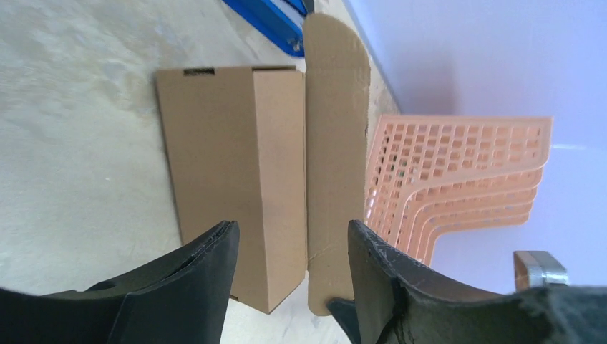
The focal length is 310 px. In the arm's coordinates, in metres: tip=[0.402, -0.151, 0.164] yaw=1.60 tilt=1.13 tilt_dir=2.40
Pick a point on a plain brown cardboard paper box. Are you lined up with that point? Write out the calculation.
Plain brown cardboard paper box: pixel (222, 109)
Where the gripper would land, going straight down: (132, 194)
Error right in the picture ≈ 0.024 m
Error up in the picture ≈ 0.061 m
Picture right, in the arm's axes = (cos(yaw), sin(yaw)) = (cos(1.60), sin(1.60)) = (-0.029, 1.000)
Picture up, in the arm's axes = (-sin(yaw), cos(yaw)) = (-1.000, -0.029)
Move = error right × picture right + error up × picture up = 0.024 × (-0.029, 1.000) + 0.061 × (-1.000, -0.029) = (-0.062, 0.022) m
Goal = tip + move = (0.402, -0.151) + (-0.062, 0.022) = (0.340, -0.129) m
Length of the move = √((-0.062)² + 0.022²) = 0.066 m
Lined up (within 0.02 m)? 0.066 ≥ 0.02, so no
